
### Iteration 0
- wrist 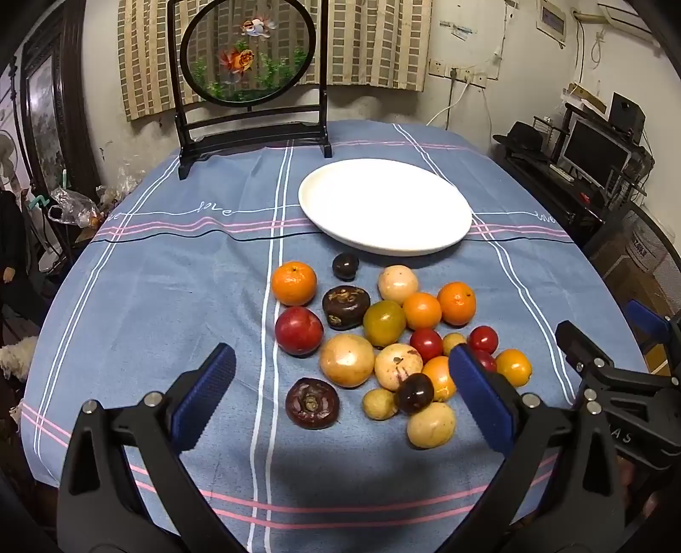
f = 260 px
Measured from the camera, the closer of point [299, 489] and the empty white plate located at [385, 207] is point [299, 489].
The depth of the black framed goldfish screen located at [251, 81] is 17.7 inches.
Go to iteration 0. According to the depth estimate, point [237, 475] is 5.6 inches from the camera.

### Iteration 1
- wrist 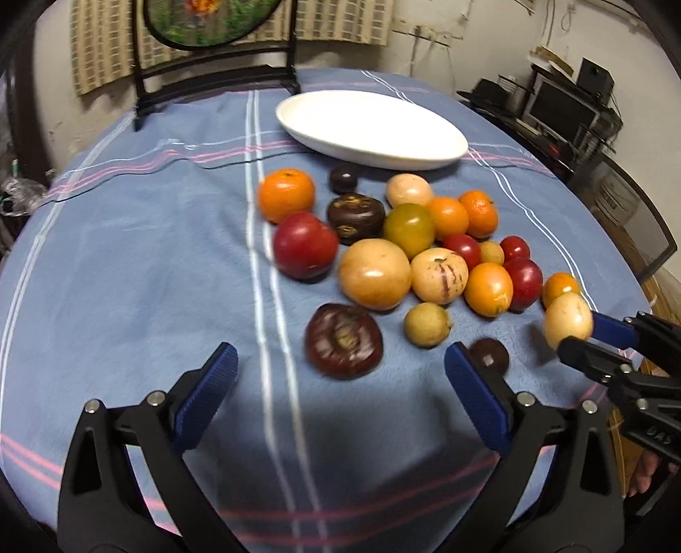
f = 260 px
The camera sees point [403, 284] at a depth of 6.0 inches.

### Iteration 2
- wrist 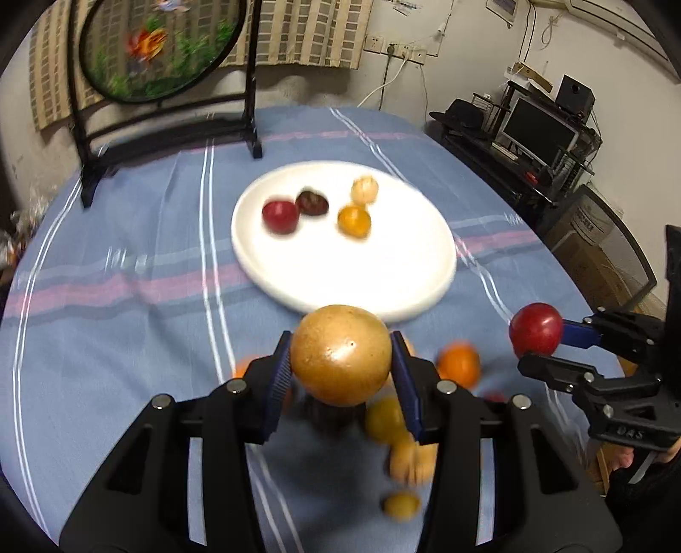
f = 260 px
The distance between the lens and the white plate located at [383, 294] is 10.5 inches.
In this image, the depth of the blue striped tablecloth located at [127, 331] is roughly 7.1 inches.
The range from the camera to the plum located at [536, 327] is 4.8 inches.

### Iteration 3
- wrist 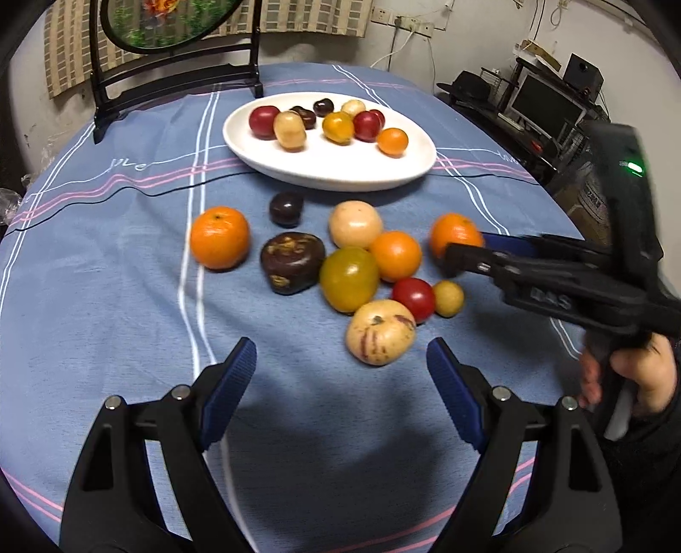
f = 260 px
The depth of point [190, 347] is 5.6 inches.
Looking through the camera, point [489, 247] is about 7.4 inches away.
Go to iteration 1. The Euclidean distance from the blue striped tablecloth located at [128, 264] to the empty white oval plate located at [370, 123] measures 14.2 inches.
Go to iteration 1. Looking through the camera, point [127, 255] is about 6.5 inches away.

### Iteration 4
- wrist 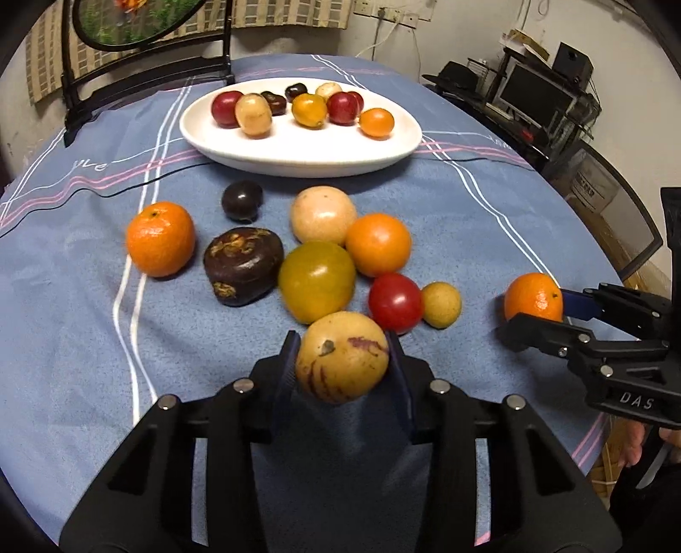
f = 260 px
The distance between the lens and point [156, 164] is 7.8 inches.

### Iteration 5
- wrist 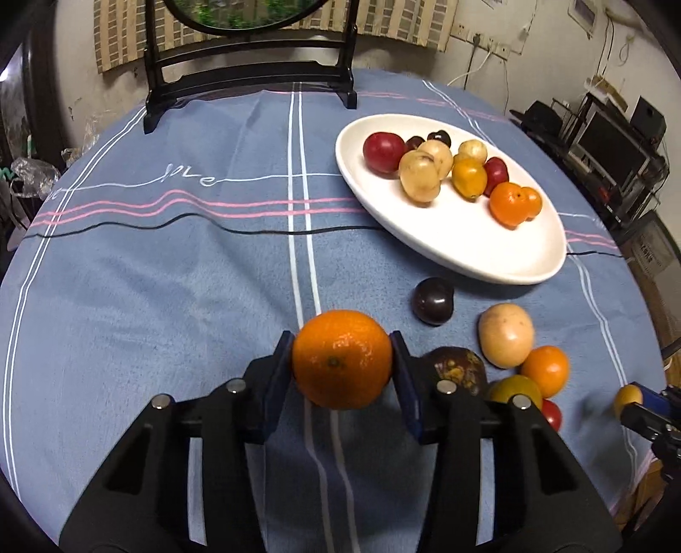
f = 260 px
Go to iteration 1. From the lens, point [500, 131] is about 17.8 inches away.
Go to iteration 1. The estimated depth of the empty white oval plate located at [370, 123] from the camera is 13.7 inches.
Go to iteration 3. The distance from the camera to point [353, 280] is 6.3 inches.
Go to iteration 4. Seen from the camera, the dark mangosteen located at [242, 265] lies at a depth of 5.0 inches.
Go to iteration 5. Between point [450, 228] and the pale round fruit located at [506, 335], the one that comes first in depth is the pale round fruit located at [506, 335].
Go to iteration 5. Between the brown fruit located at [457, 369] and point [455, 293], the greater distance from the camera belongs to point [455, 293].
